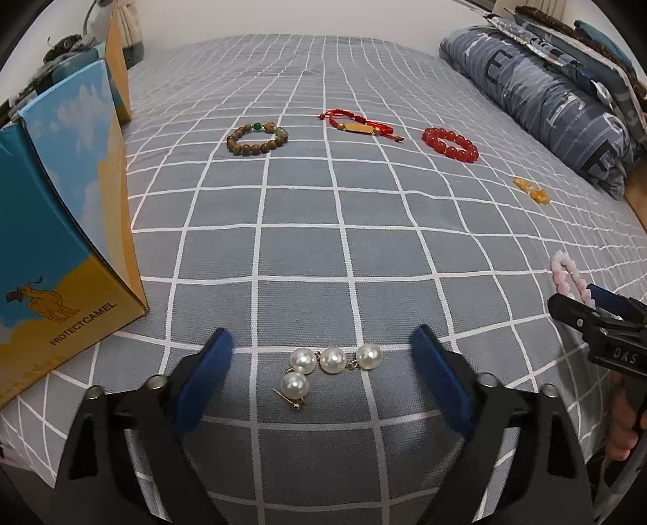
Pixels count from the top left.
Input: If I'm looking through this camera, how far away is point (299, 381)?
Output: Its depth is about 9.3 cm.
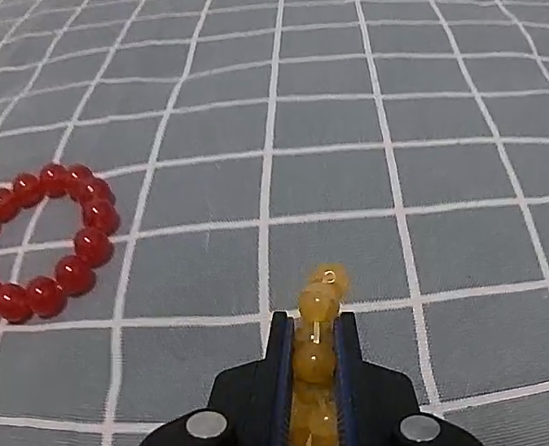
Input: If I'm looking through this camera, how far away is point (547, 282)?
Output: Its depth is about 15.8 cm.
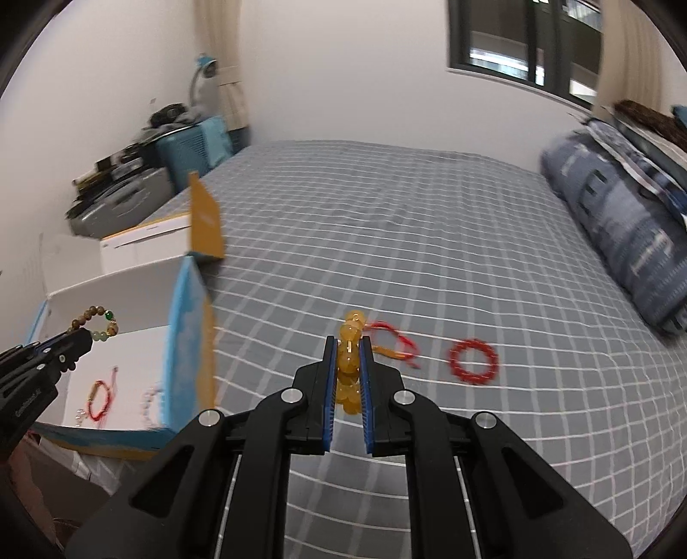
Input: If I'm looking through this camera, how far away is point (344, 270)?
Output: Its depth is about 48.6 cm.
